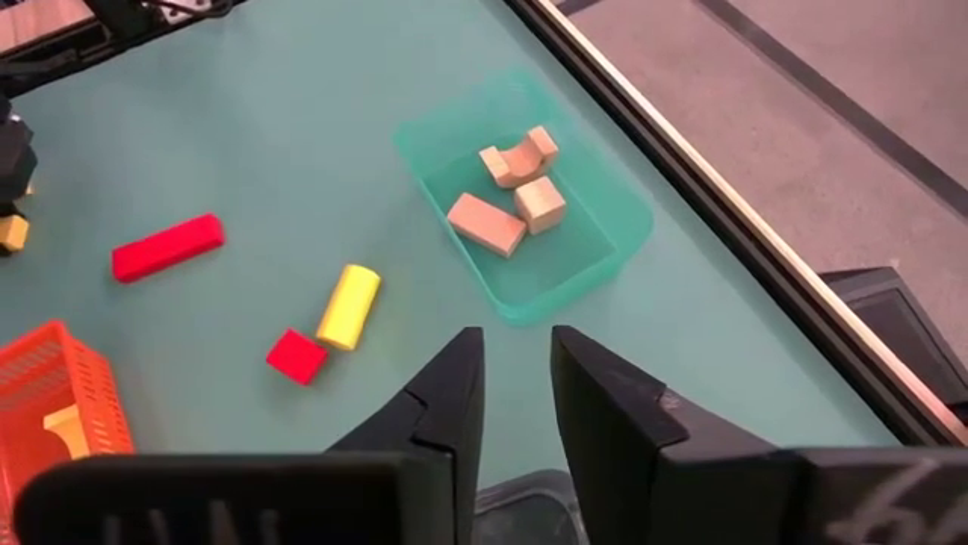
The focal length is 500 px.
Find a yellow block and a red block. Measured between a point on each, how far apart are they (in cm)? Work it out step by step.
Yellow block: pixel (351, 302), depth ≈ 37.2 cm
Red block: pixel (145, 256), depth ≈ 41.8 cm
Difference in the image plane ≈ 19.2 cm
Depth difference = 41.8 - 37.2 = 4.6 cm
Straight-line distance = sqrt(difference in the image plane^2 + depth difference^2) = sqrt(19.2^2 + 4.6^2) = 19.7 cm
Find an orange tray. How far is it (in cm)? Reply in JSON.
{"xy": [55, 373], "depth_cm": 37.6}
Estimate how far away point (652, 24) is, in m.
1.704
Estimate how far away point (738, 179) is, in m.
1.405
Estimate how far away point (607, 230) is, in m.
0.406
